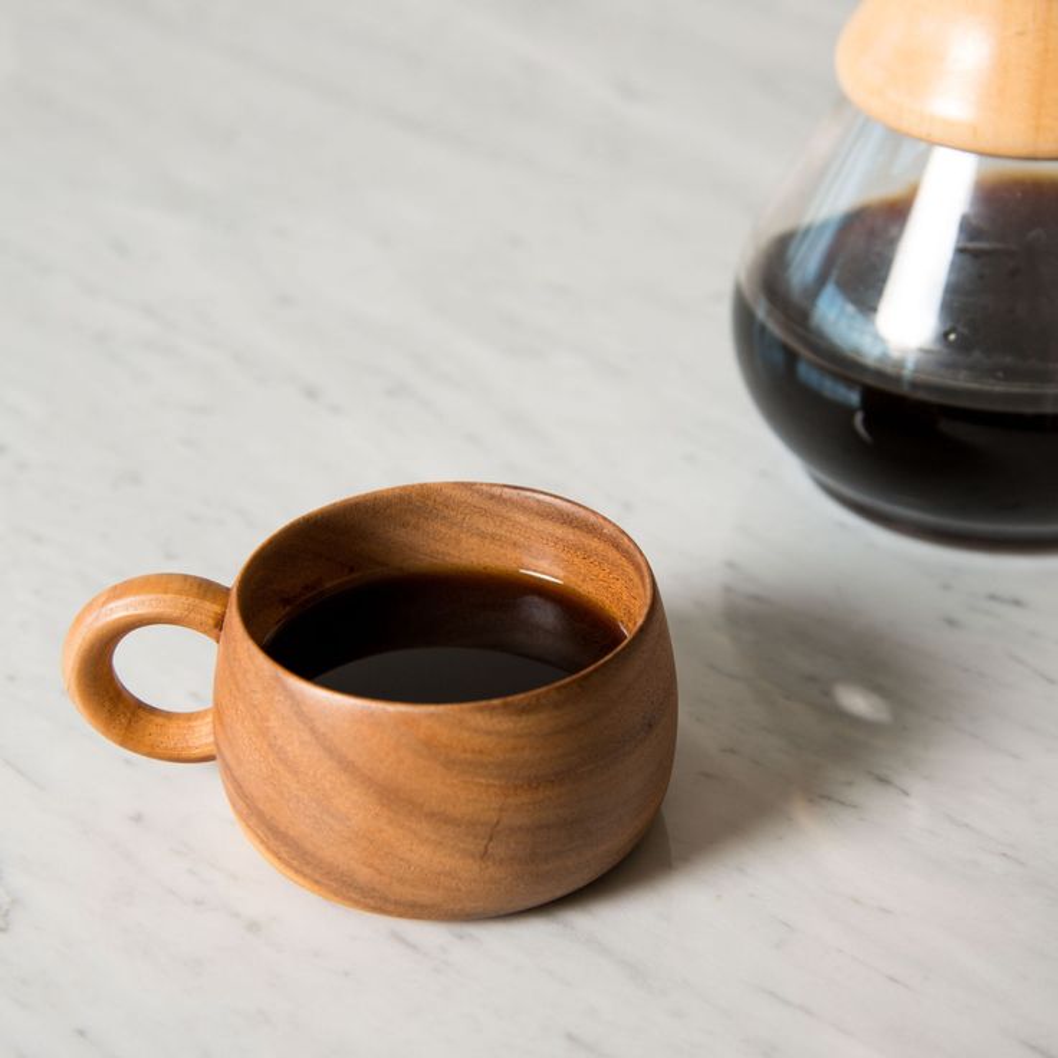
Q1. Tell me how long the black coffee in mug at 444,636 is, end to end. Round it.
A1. 3 in

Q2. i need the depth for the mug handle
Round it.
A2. 20 in

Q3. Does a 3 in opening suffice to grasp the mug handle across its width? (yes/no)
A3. yes

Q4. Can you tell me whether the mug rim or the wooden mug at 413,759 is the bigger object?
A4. the wooden mug

